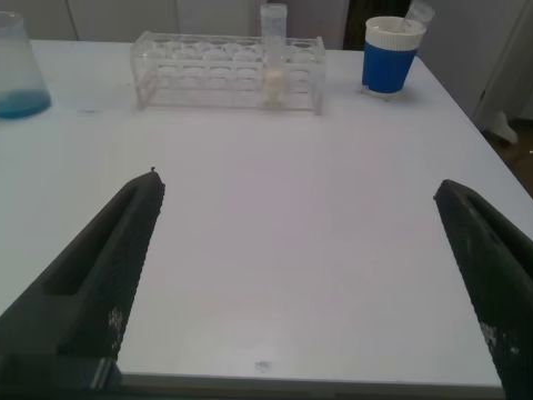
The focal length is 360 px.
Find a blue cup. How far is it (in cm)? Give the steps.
Pixel: (394, 40)
Opposite edges: (364, 54), (414, 58)
Size in the image = √((414 − 364)² + (58 − 54)²) = 50 px
Physical size ≈ 6.5 cm
Depth = focal length × physical size / size in the image = 360 × 6.5 / 50 = 46.8 cm
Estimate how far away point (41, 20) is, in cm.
127.7
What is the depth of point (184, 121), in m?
0.45
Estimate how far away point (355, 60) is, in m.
0.61
